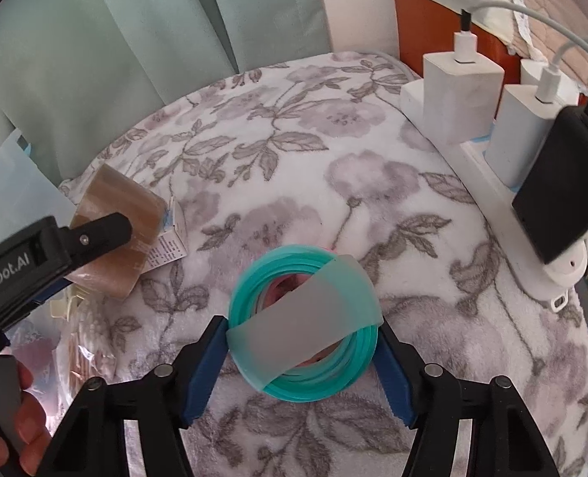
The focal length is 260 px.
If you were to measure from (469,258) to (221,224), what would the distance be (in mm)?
157

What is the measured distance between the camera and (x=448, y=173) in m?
0.145

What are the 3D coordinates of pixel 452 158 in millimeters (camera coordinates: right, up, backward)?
(104, 54, -141)

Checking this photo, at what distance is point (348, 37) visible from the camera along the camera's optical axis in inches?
10.54

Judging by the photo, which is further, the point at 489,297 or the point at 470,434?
the point at 489,297

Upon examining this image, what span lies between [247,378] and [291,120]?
204 millimetres

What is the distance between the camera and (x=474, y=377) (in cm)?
8.6

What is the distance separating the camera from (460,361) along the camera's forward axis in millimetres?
92

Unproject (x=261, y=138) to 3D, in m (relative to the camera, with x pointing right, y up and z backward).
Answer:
(-0.028, 0.087, -0.212)

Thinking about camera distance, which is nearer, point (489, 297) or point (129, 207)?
point (489, 297)

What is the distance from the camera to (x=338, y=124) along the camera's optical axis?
7.71 inches

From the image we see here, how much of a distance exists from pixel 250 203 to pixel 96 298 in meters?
0.143

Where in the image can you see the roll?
(116, 192)

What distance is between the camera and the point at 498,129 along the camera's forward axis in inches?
3.60

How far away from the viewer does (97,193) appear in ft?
0.378

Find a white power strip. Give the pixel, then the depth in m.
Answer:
[479,166], 0.116 m

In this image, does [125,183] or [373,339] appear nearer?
[373,339]

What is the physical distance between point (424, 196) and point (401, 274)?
0.177 ft

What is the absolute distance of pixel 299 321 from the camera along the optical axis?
9.7 centimetres
